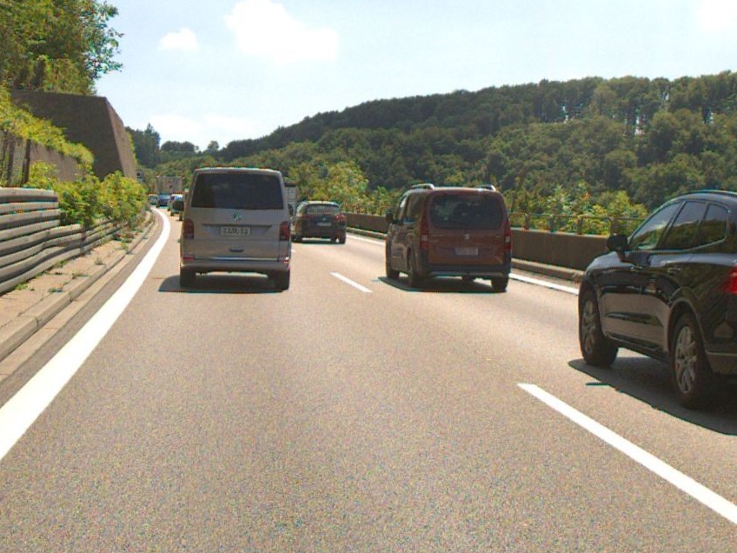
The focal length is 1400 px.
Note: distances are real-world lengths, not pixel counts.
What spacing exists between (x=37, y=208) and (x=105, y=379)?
10081mm

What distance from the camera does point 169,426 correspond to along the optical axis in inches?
367

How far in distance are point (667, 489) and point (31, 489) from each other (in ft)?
11.1

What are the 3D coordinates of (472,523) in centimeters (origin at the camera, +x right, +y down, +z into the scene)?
(49, 111, 681)

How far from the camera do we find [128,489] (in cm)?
729

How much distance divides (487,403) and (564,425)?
1068mm

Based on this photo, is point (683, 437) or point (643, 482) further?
point (683, 437)

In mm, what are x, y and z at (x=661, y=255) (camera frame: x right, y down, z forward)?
(2479, -181, 12105)

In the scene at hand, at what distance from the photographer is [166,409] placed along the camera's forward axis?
1023cm

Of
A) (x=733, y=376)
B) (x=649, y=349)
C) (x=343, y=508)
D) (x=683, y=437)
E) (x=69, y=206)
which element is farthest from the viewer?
(x=69, y=206)

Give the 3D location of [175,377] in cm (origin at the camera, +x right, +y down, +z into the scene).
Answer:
(-162, 81, 1182)

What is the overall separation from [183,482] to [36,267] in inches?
590

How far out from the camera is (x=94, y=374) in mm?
11918

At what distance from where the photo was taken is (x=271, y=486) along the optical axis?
7532 mm

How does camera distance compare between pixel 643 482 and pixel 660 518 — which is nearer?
pixel 660 518

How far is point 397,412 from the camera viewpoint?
10167 mm

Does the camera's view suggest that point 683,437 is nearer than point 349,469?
No

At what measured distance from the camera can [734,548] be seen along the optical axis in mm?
6503

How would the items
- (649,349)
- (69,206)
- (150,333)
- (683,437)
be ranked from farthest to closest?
1. (69,206)
2. (150,333)
3. (649,349)
4. (683,437)

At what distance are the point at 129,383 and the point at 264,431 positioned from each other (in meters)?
2.44

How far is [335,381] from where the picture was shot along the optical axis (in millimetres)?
11771

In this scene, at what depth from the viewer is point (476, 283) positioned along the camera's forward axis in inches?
1073

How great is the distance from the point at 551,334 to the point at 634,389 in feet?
16.4
